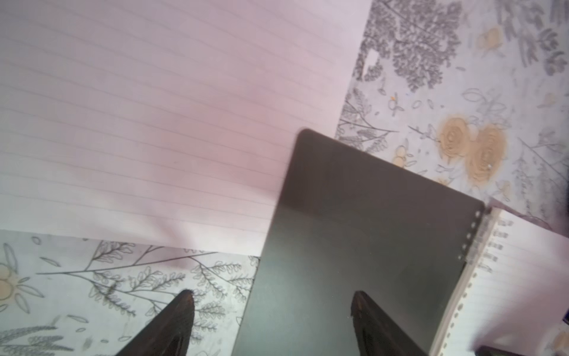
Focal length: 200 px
**Question:** Camera-wise, the spot at (328,260) or the spot at (94,43), which is closer?
**Answer:** the spot at (94,43)

**Question:** Say the depth of the spot at (389,122).
**Answer:** around 12.7 cm

**Question:** Is the distance from the camera to the spot at (310,57) smaller than the distance from the camera to the spot at (471,21)?
**Answer:** yes

**Question:** How far off is the spot at (386,97) from whoever took this picture?
**Answer:** around 12.2 cm

**Question:** Need depth of the spot at (457,57) from the camera.
**Answer:** around 13.2 cm

